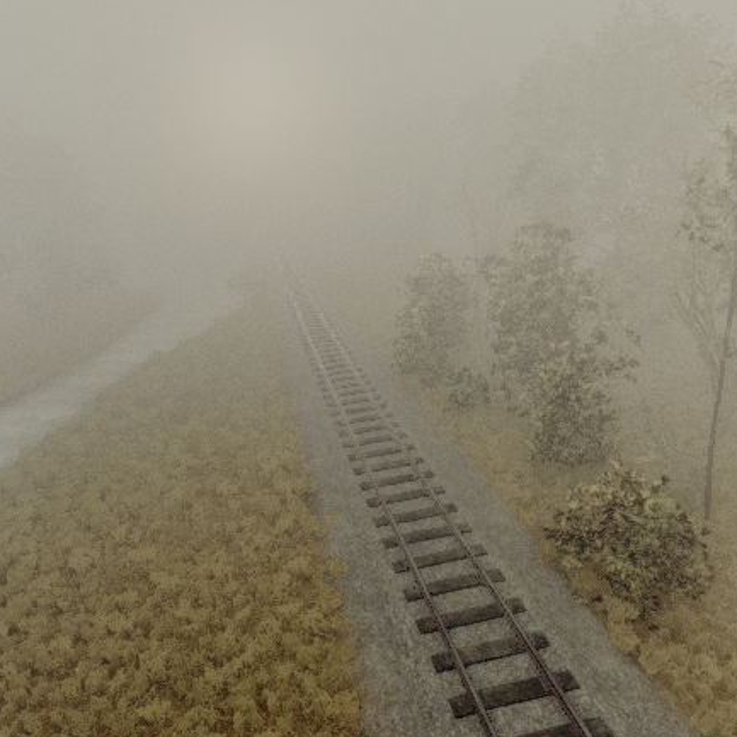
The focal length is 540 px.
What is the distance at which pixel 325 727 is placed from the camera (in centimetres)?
1133

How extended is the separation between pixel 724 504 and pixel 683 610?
531 cm

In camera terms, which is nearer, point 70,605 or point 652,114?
point 70,605

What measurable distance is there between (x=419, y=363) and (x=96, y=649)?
1793 centimetres

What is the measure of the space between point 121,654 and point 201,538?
14.7 feet

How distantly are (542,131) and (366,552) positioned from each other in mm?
26177

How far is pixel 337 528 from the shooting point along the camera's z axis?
1672 centimetres

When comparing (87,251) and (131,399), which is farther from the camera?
(87,251)

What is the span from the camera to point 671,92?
28.1 metres

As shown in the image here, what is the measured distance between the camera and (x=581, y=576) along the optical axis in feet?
46.4

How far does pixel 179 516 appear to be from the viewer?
1844cm

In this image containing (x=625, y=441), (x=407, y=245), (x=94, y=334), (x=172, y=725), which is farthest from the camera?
(x=407, y=245)

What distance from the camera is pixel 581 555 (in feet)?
45.3

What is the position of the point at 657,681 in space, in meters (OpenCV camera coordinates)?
(5.71, 6.19, 12.02)

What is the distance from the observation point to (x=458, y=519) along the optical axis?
16.5 metres

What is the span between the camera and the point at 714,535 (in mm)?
15977

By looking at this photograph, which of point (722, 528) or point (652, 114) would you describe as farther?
point (652, 114)

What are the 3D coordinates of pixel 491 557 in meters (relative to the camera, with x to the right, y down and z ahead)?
(3.10, 4.84, 14.94)

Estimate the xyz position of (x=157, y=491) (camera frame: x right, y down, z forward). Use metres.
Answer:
(-7.78, 4.44, 19.79)

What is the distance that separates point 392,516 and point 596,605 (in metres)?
5.47

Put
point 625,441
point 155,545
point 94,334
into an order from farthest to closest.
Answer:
point 94,334, point 625,441, point 155,545
